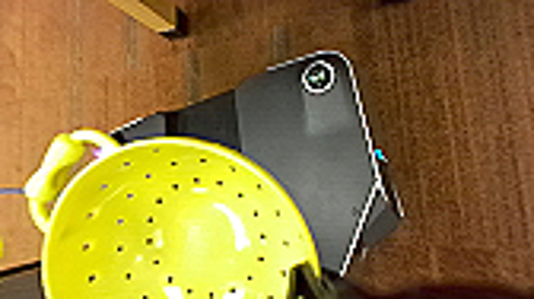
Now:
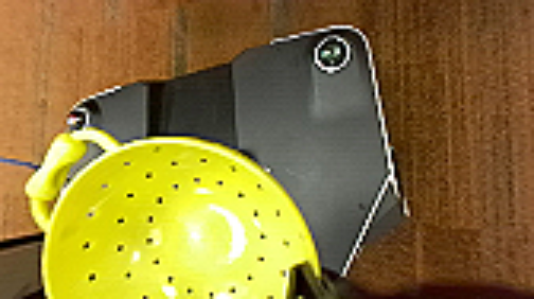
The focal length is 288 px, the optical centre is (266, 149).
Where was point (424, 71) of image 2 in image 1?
[423, 97]
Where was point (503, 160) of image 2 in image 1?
[511, 180]
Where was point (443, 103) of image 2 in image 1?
[445, 126]
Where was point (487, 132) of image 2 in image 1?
[492, 153]
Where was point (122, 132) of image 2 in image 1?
hidden
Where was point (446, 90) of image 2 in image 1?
[447, 114]
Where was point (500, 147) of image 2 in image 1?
[507, 168]
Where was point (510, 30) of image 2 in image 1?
[504, 52]
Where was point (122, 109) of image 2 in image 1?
hidden
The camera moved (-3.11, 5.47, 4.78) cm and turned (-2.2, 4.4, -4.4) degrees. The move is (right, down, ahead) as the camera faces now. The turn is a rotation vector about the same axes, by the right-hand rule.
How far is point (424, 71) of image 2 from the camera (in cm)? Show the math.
Match in image 1: (423, 97)
Lens distortion: small
With the camera's turn undone = (423, 97) rotated by (2.2, -4.4, 4.4) degrees = (400, 99)
Disparity in y = 99 - 71 = 28 px
Pixels from centre = 99 - 149 = -50 px
Depth = (focal length × move down - pixels from centre × move ahead) / disparity = (288 × 5.47 - (-50) × 4.78) / 28 = (1575.36 - (-239)) / 28 = 1814.36 / 28 = 64.8 cm
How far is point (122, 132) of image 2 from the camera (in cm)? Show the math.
Match in image 1: hidden, so can't triangulate
Depth by eye ≈ 58.0 cm
